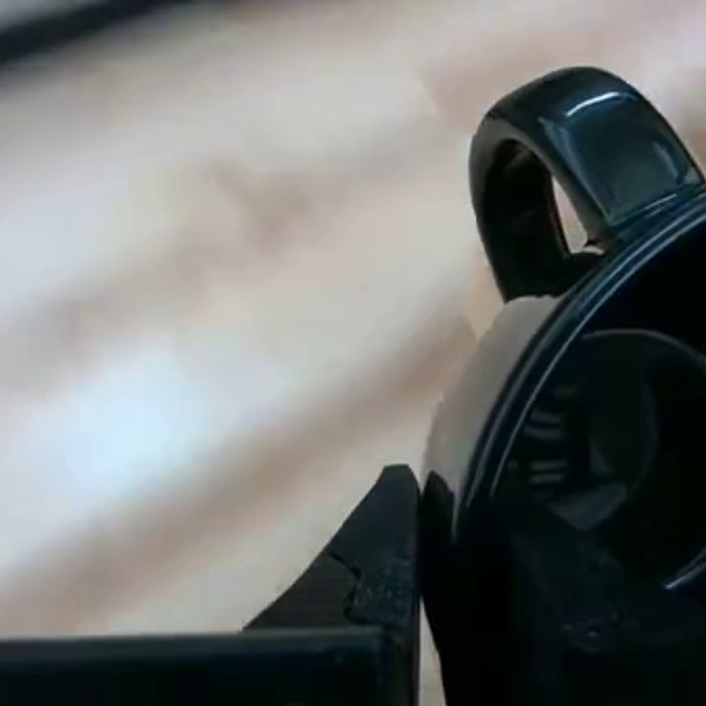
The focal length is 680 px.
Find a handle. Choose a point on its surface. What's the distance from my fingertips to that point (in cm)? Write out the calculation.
Where the fingertips would meet: at (444, 499), depth ≈ 11.0 cm
Handle: at (573, 132), depth ≈ 10.7 cm
Forward = object depth − fingertip depth = 10.7 − 11.0 = -0.3 cm
Right of the fingertips ≈ 2.0 cm
Down from the fingertips ≈ -5.9 cm
Distance = √(forward² + right² + down²) = √((-0.3)² + 2.0² + (-5.9)²) = 6.2 cm
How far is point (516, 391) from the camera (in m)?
0.085
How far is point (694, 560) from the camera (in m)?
0.146
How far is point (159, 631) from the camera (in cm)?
28.6
